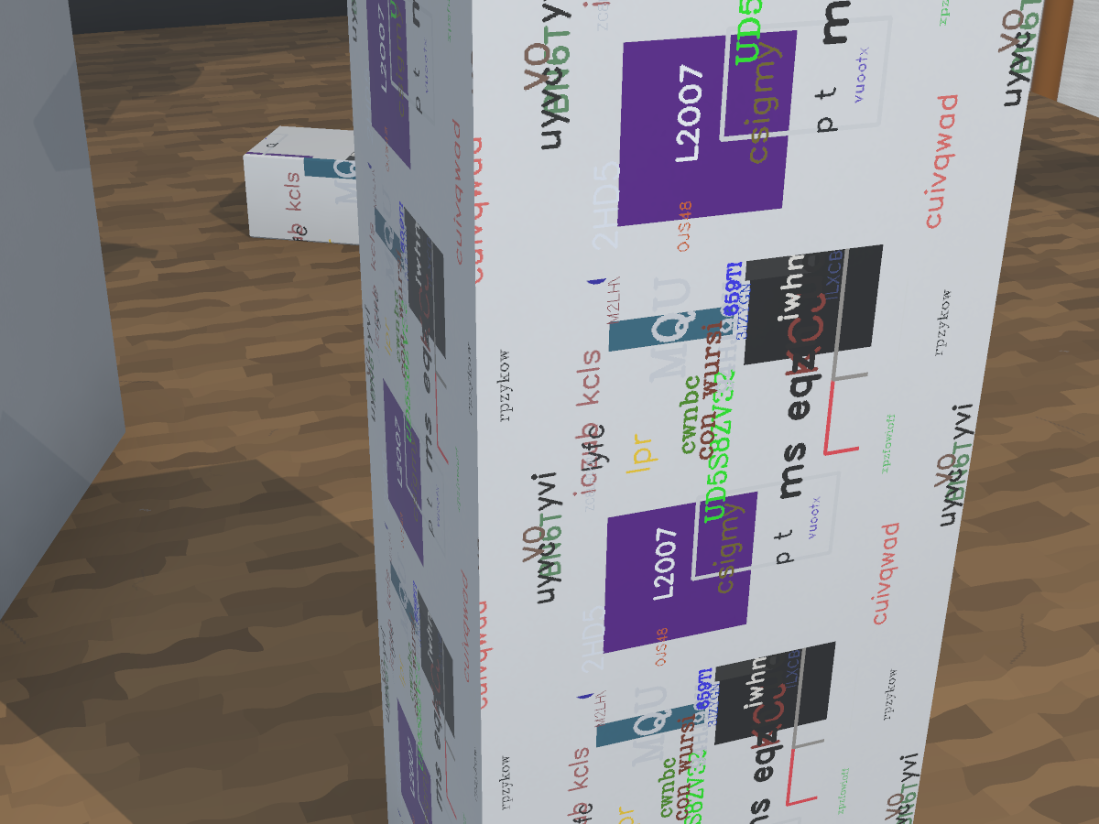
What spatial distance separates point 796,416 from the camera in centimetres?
19.7

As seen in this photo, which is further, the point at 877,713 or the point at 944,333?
the point at 877,713

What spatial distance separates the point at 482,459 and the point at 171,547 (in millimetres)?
244

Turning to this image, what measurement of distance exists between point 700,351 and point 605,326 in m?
0.014

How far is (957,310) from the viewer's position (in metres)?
0.199

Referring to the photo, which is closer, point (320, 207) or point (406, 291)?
point (406, 291)

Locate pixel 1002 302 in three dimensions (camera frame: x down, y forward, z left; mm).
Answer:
(-42, 569, -175)

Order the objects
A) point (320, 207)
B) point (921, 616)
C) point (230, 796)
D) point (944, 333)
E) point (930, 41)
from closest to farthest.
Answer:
point (930, 41)
point (944, 333)
point (921, 616)
point (230, 796)
point (320, 207)

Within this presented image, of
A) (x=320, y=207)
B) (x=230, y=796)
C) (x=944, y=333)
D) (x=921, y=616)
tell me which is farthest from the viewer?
(x=320, y=207)

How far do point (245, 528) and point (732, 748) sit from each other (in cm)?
22.5

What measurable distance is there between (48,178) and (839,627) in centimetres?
26.9

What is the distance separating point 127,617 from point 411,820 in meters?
0.141

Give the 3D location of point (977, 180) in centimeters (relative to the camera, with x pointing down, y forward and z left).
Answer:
(-3.0, 19.1, -5.5)

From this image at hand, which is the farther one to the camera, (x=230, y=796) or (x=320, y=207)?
(x=320, y=207)

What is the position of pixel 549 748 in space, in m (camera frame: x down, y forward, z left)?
(0.047, 0.208, 0.000)

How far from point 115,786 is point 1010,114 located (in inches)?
9.19

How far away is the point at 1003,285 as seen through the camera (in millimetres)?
586

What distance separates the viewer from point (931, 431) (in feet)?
0.678

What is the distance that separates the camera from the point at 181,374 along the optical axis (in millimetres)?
504

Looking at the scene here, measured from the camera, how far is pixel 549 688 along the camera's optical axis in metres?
0.203

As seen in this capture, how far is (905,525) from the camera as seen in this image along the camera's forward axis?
213 millimetres

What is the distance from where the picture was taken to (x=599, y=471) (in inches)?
7.50

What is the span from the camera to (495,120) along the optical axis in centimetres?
16.5
